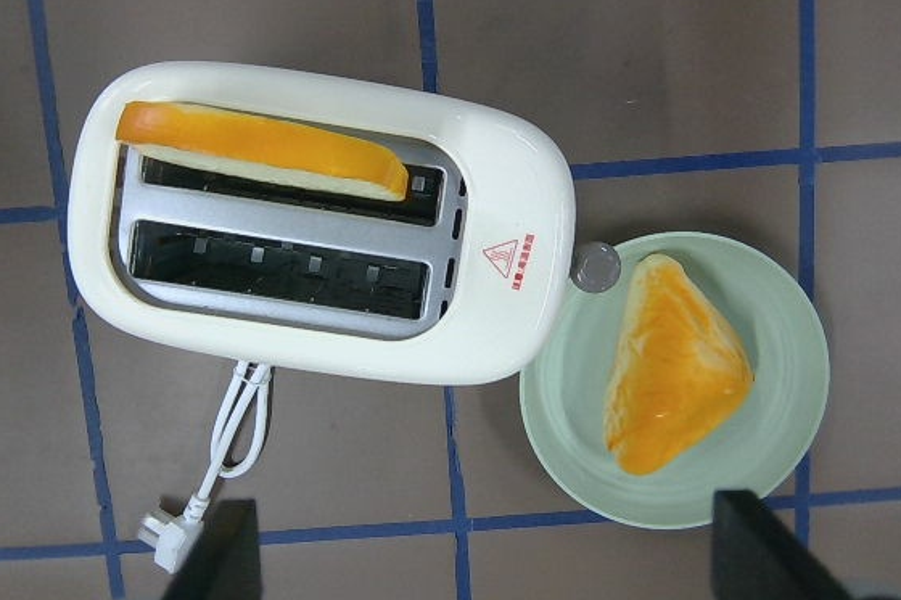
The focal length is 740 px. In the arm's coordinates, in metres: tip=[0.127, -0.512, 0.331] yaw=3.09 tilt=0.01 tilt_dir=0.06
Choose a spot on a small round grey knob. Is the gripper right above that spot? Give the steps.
Small round grey knob: at (596, 267)
Spot straight below the gripper: (457, 337)
Error right in the image ≈ 0.066 m
Error up in the image ≈ 0.026 m
Image right, in the arm's axes = (cos(yaw), sin(yaw)) = (cos(3.09), sin(3.09)) = (-0.999, 0.052)
Image up, in the arm's axes = (-sin(yaw), cos(yaw)) = (-0.052, -0.999)
Move = error right * image right + error up * image up = 0.066 * (-0.999, 0.052) + 0.026 * (-0.052, -0.999) = (-0.067, -0.023) m
New position = tip + move = (0.127, -0.512) + (-0.067, -0.023) = (0.060, -0.535) m
Length of the move = sqrt((-0.067)^2 + (-0.023)^2) = 0.071 m
Lined up (within 0.02 m)? 0.071 >= 0.02, so no
